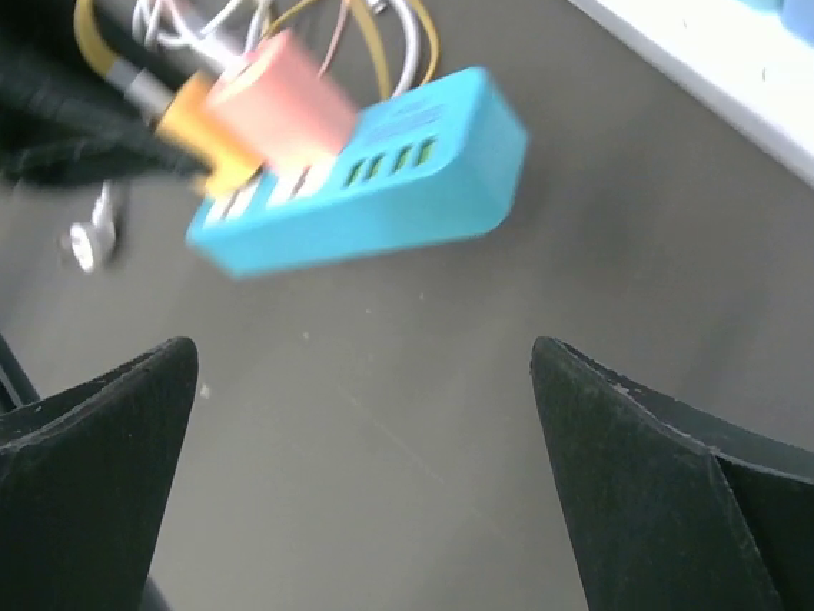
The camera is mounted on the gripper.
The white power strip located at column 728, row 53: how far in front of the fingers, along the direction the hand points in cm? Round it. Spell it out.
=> Fourteen centimetres
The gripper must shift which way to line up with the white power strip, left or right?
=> Right
